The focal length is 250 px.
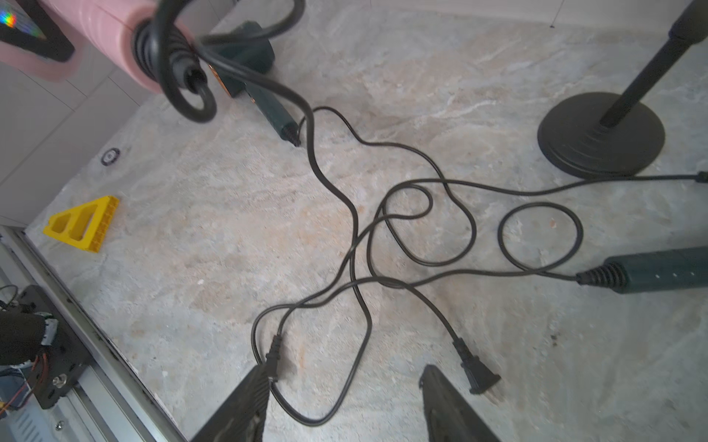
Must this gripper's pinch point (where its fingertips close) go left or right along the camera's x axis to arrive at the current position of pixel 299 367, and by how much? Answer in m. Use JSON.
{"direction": "left", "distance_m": 0.050}

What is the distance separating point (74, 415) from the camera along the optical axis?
12.44 inches

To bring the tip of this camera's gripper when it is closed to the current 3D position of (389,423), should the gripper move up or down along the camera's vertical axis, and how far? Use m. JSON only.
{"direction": "down", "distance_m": 0.122}

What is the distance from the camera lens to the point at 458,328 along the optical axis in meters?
0.26

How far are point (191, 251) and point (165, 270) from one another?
1.80 inches

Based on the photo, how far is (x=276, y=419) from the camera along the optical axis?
0.27 meters

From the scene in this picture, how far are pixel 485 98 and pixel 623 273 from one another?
0.852ft

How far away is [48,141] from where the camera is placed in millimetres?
516

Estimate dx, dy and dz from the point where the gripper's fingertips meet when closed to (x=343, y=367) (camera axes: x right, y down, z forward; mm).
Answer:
(-1, 85, 176)

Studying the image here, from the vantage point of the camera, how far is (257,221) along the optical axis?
1.208 feet

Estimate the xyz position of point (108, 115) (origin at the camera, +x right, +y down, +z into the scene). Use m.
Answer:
(-0.543, -0.257, 0.575)

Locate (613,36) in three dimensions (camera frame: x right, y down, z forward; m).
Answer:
(0.381, -0.261, 0.351)

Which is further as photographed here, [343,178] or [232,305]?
[343,178]

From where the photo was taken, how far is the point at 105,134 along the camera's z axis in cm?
58.4

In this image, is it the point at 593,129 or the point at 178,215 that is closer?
the point at 593,129

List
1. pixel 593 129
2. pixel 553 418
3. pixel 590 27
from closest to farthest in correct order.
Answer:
pixel 553 418 → pixel 593 129 → pixel 590 27

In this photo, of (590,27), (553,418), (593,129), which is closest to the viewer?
(553,418)

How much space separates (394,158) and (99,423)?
1.623 feet

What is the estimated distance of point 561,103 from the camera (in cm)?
31.6

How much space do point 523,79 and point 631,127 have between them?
140 mm

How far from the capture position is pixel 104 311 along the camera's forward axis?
14.62 inches

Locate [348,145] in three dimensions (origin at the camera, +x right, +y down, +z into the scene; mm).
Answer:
(8, -127, 383)

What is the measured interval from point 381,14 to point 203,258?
0.53 metres

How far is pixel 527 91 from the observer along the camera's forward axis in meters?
0.35

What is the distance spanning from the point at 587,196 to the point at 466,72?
0.773 ft

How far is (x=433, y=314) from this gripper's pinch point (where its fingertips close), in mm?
203
